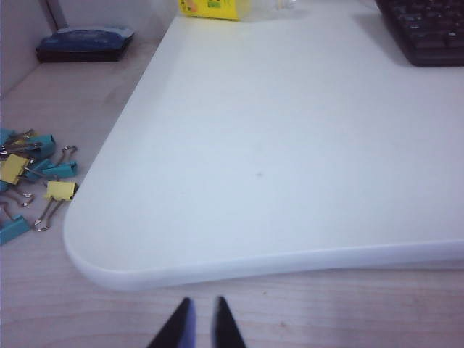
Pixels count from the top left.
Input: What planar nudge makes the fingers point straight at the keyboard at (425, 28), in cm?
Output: right 19; up 5
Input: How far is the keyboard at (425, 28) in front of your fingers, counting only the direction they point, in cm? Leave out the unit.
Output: 29
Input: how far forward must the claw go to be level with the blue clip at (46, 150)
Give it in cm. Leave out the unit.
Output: 23
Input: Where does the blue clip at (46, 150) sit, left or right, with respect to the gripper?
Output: left
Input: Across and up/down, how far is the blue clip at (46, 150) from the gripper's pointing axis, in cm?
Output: left 18; down 6
